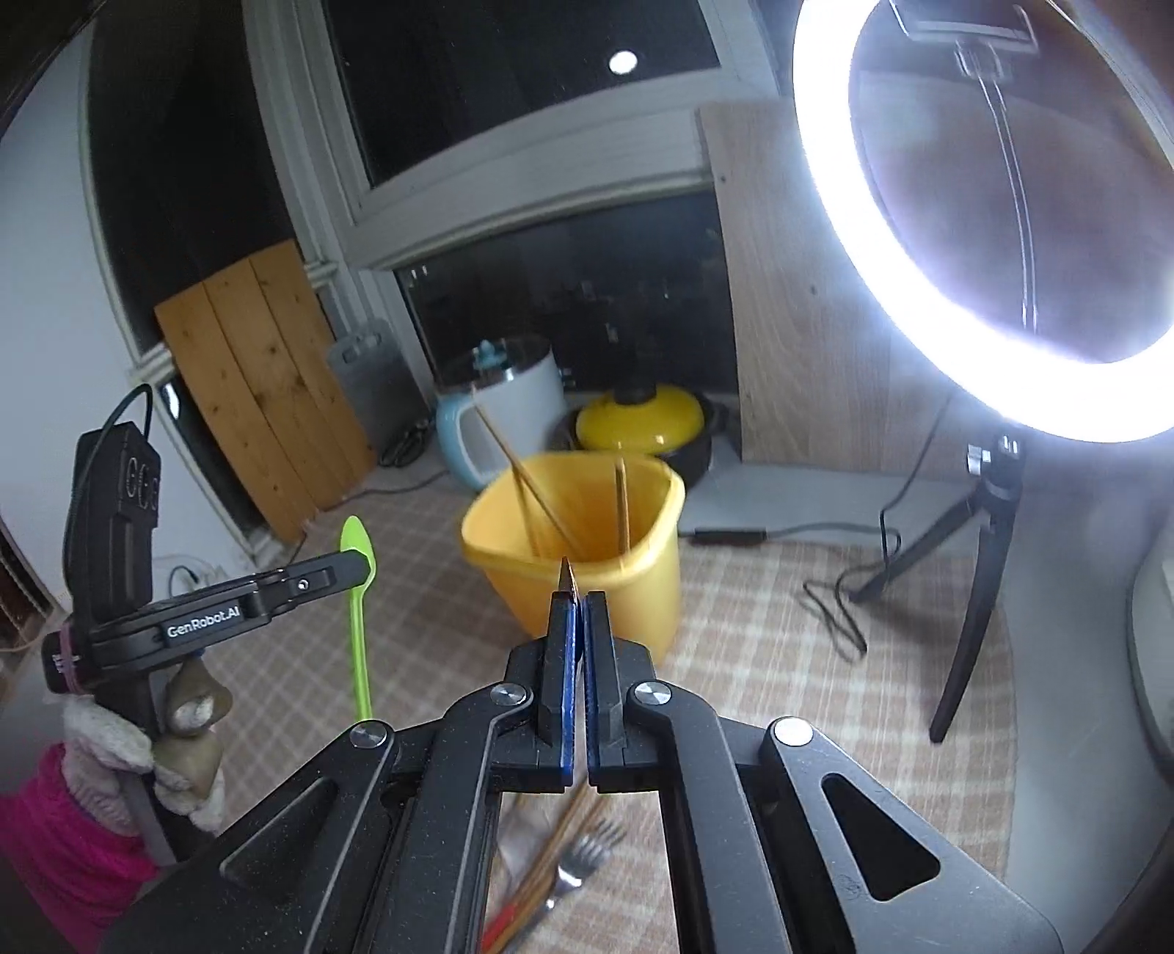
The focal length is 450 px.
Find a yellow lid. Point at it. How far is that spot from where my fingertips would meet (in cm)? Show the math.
Where the fingertips would meet: at (582, 612), depth: about 12.9 cm
Yellow lid: at (658, 419), depth: about 46.1 cm
Forward = object depth - fingertip depth = 46.1 - 12.9 = 33.2 cm
Right of the fingertips: about 8.2 cm
Down from the fingertips: about -10.8 cm
Total distance = sqrt(forward^2 + right^2 + down^2) = sqrt(33.2^2 + 8.2^2 + (-10.8)^2) = 35.9 cm
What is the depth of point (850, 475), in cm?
45.2
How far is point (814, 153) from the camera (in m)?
0.170
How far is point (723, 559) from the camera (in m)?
0.407
